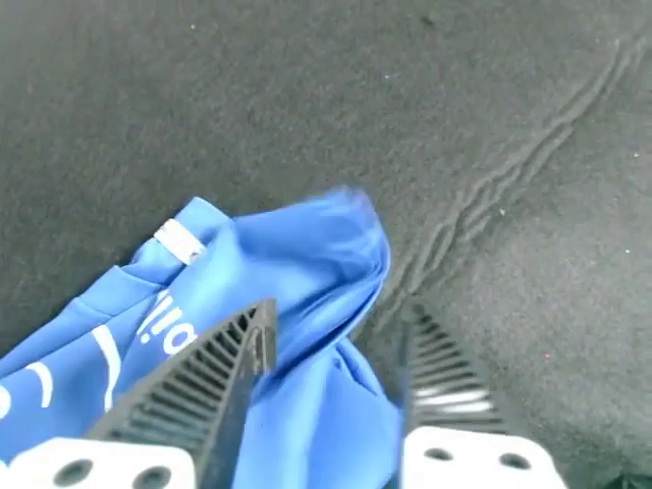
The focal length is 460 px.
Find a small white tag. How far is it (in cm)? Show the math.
Position in the image: (177, 239)
Edges: (170, 251), (188, 231)
Span in the image = √((188 − 170)² + (251 − 231)²) = 27 px
Physical span ≈ 1.2 cm
Distance from the camera = focal length × physical span / span in the image = 460 × 1.2 / 27 = 20.4 cm
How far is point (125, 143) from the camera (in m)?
0.262
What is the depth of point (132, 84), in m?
0.276
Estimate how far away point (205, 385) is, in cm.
9.5
